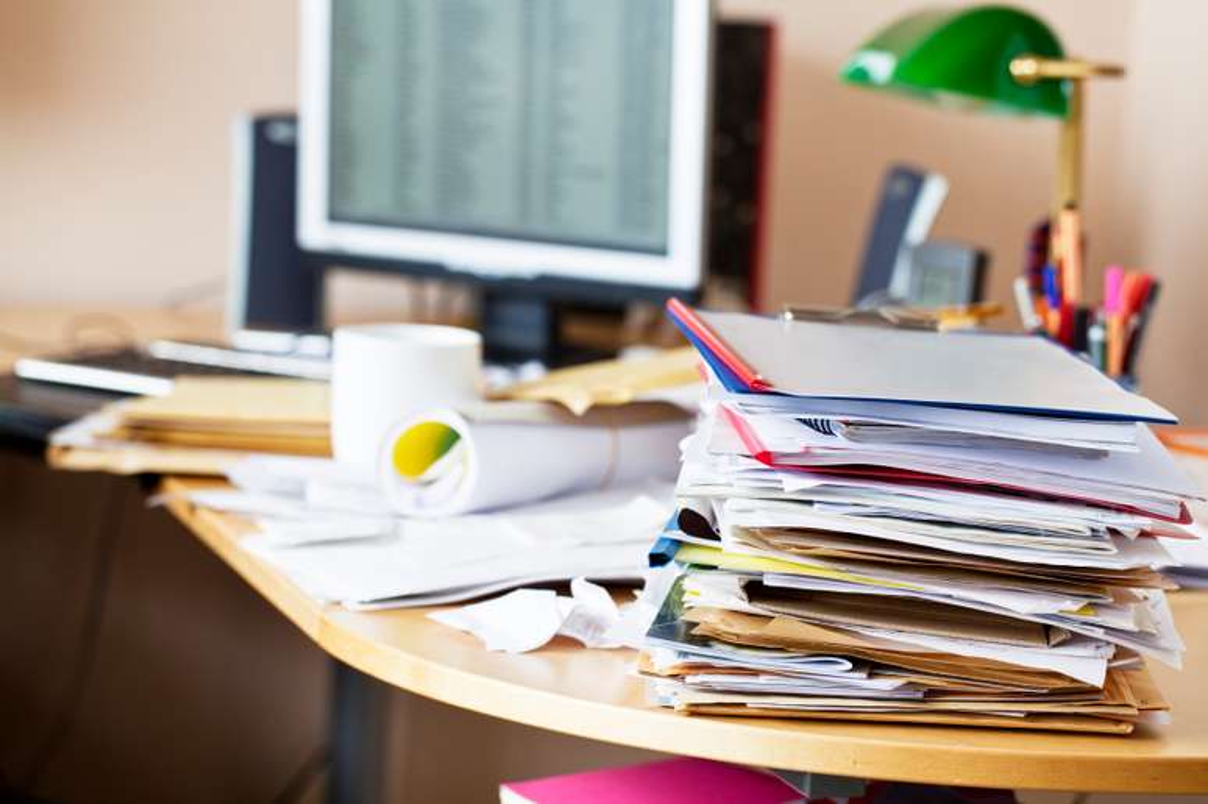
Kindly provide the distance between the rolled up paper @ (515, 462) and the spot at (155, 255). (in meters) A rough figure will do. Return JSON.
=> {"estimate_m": 1.3}
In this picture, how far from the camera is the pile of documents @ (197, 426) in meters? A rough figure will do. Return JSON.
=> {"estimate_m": 2.0}
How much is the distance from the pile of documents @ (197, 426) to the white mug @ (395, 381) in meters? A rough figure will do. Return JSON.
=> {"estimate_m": 0.2}
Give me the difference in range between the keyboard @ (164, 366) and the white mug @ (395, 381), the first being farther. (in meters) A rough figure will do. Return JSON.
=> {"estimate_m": 0.4}
